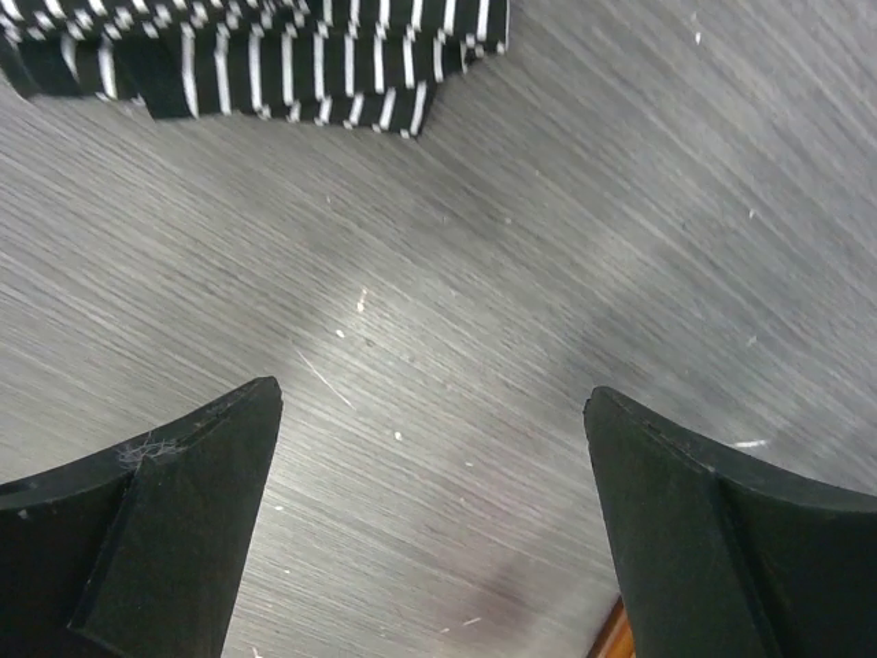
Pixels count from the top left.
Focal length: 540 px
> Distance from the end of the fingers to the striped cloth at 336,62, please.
10.3 cm
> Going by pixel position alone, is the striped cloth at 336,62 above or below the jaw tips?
above
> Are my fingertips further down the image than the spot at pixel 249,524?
no
